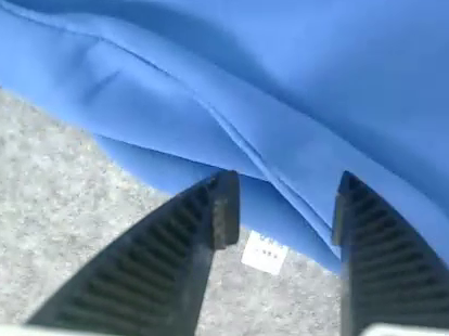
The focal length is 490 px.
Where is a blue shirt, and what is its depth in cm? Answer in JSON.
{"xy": [274, 9], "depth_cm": 14.5}
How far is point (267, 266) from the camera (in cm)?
19.5
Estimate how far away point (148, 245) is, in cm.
9.9
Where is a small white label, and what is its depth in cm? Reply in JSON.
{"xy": [266, 254], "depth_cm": 19.2}
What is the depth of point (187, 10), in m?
0.146
